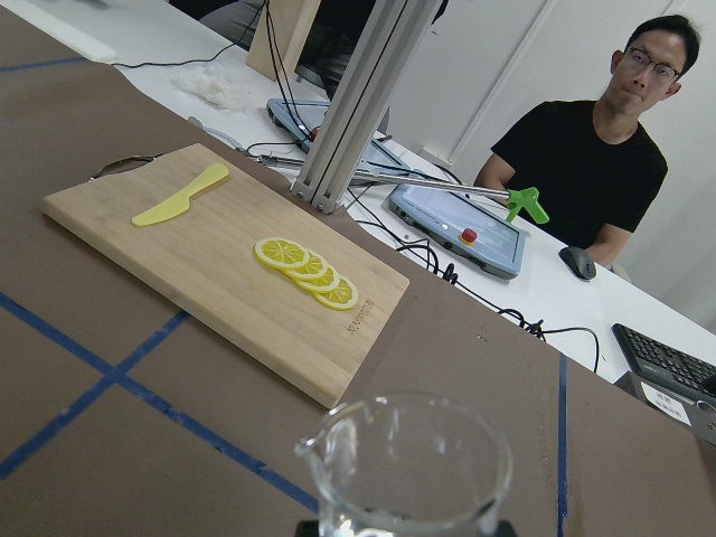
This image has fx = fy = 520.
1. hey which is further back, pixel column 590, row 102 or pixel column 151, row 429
Pixel column 590, row 102.
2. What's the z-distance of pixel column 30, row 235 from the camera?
~46.1 centimeters.
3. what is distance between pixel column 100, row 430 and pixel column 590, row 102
~161.7 centimeters.
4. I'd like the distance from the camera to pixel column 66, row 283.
~43.9 centimeters.
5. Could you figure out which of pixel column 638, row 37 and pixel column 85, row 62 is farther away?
Pixel column 638, row 37.
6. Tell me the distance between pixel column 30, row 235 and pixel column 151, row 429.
~22.1 centimeters.
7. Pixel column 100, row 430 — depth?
~35.9 centimeters.
